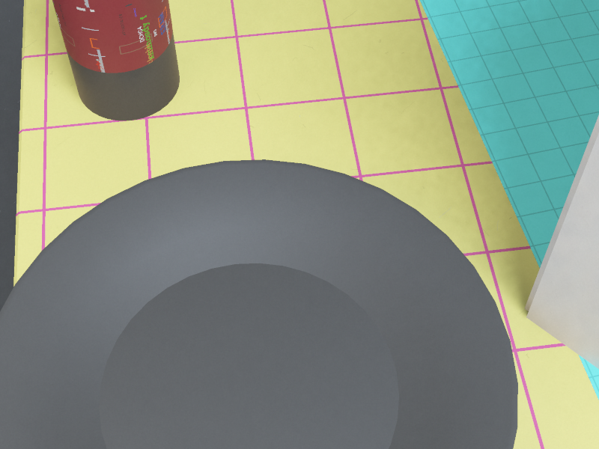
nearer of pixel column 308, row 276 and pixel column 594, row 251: pixel column 594, row 251
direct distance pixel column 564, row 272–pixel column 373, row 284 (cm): 9.7
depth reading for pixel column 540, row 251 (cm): 51.3
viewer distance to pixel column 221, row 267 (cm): 50.4
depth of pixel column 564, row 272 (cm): 44.4
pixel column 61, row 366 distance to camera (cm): 46.6
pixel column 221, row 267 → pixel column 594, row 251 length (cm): 18.6
